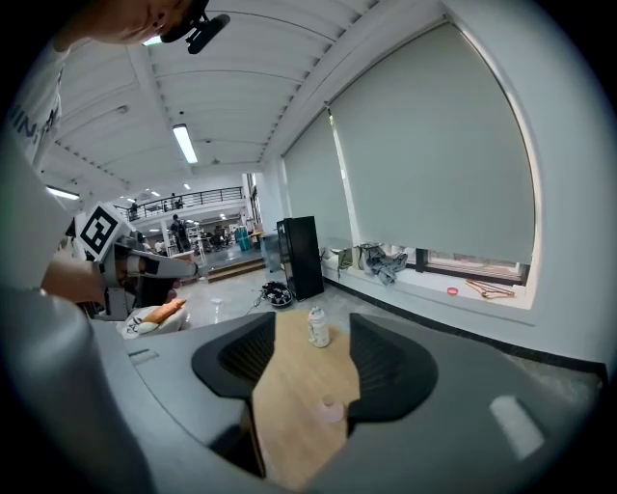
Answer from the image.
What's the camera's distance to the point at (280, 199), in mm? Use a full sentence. The point at (280, 199) lies at roughly 3260 millimeters from the camera.
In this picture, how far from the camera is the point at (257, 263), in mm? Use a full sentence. From the viewpoint of this photo, the point at (257, 263) is 3737 millimeters away.
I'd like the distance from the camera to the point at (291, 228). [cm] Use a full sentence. Along the camera's viewing axis, the point at (291, 228) is 169.9 centimeters out.
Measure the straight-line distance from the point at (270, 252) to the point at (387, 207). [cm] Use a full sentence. The segment joining the point at (270, 252) and the point at (387, 207) has a length of 251.2 centimeters.
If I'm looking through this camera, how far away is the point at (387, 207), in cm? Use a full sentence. Seen from the camera, the point at (387, 207) lies at a depth of 133.2 centimeters.
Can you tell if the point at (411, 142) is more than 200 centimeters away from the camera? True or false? false
